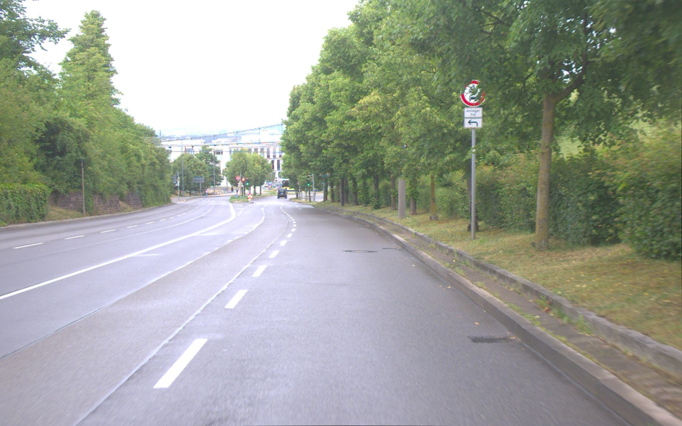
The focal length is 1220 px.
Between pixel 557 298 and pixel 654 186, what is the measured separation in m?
2.77

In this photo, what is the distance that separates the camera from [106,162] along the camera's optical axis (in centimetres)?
6230

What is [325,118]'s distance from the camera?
68.6 metres

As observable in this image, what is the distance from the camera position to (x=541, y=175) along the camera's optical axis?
2545 centimetres

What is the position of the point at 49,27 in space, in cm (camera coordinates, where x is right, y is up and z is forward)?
(-1314, 818, 5525)

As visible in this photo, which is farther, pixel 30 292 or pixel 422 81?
pixel 422 81

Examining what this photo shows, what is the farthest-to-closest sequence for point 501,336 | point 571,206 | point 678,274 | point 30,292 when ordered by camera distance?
1. point 571,206
2. point 30,292
3. point 678,274
4. point 501,336

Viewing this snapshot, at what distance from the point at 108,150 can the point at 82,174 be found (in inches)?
124

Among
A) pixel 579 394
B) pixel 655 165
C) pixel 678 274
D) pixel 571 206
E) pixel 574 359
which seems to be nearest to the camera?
pixel 579 394

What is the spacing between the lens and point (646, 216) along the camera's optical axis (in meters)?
16.3

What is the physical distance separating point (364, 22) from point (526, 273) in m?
44.1

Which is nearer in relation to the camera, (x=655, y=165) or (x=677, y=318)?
(x=677, y=318)

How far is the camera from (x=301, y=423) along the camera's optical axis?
7.86 metres

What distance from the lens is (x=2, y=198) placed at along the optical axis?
42118mm

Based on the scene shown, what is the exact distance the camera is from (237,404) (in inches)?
338

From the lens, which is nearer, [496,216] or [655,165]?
[655,165]

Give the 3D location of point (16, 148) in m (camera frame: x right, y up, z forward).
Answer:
(-12.19, 2.25, 46.01)

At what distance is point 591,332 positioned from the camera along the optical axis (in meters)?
11.6

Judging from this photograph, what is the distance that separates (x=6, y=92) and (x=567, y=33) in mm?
29477

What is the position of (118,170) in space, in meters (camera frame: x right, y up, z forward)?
(-12.61, 2.15, 69.53)

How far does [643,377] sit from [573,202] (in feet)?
41.6

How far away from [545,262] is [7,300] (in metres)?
8.17

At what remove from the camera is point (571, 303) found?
12.9m
